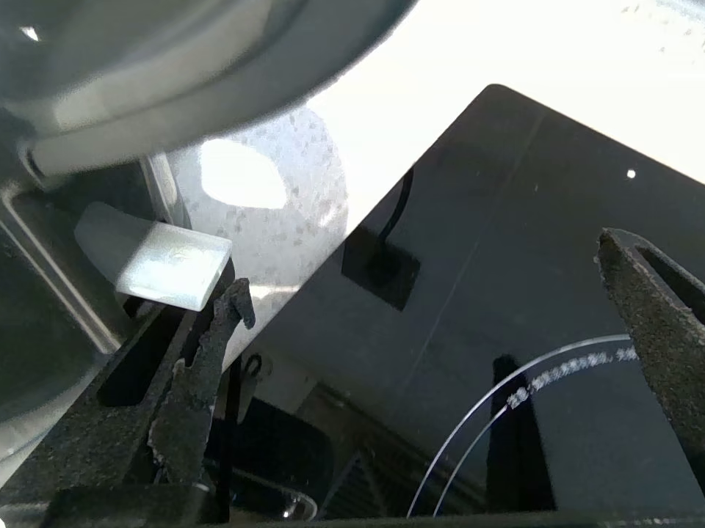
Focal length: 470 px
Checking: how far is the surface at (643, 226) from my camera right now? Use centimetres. around 19.9 cm
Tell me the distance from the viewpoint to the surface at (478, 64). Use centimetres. around 22.9 cm
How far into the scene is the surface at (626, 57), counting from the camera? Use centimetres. around 22.4 cm
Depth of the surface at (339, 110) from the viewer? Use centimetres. around 20.0 cm
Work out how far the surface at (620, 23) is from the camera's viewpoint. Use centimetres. around 22.4 cm
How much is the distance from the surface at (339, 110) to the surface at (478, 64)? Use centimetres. around 8.0 cm
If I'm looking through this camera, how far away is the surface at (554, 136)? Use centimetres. around 21.0 cm
